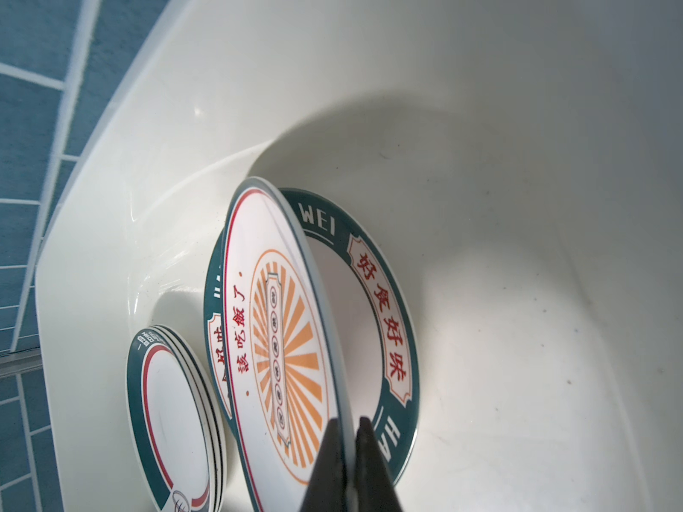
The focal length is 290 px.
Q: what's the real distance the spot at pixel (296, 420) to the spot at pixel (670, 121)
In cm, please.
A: roughly 18.0 cm
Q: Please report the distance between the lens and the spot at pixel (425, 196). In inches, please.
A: roughly 5.2 in
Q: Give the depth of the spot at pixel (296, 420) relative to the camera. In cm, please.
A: roughly 14.5 cm
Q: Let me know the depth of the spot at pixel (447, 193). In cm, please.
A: roughly 12.7 cm
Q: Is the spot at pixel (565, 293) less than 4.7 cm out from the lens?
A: no
